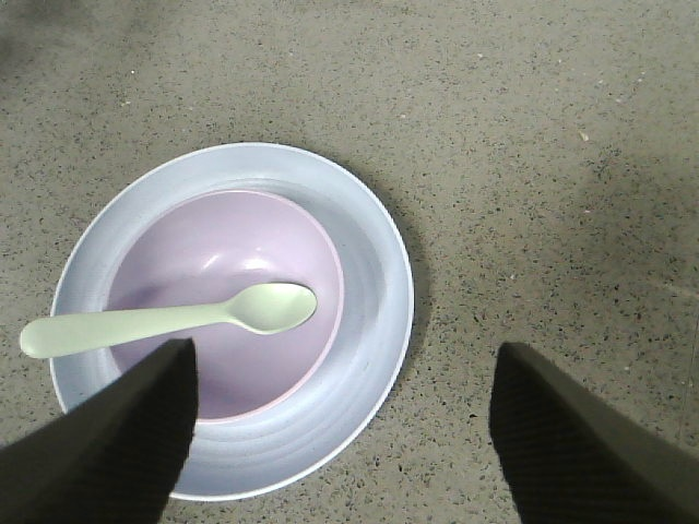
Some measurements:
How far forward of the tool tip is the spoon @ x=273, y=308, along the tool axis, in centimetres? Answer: I'd say 19.8 centimetres.
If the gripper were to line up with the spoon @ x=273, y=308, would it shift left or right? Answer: It's left for the spoon @ x=273, y=308.
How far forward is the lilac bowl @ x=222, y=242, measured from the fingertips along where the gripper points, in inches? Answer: Close to 9.0 inches.
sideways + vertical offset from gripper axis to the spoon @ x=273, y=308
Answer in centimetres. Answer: The sideways and vertical offset from the gripper's axis to the spoon @ x=273, y=308 is 4.5 centimetres to the left and 8.9 centimetres down.
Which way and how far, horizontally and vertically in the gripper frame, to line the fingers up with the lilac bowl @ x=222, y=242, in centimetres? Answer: The gripper should go 8.1 centimetres to the left and 5.7 centimetres down.
